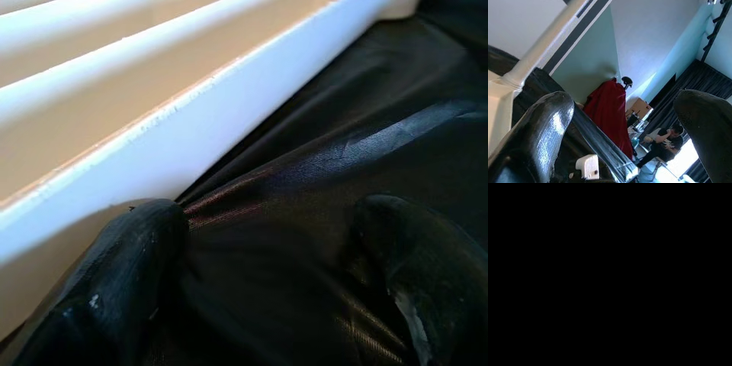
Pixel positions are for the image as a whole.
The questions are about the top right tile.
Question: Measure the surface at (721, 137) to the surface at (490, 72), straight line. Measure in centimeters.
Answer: 54.9 cm

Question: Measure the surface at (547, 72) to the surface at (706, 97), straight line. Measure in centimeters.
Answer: 97.3 cm

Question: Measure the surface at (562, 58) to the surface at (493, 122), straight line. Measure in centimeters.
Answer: 70.3 cm

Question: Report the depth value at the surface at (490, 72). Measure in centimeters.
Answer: 47.3 cm

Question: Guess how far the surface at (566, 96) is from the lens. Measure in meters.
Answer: 0.094 m

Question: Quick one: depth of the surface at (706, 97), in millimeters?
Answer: 81 mm

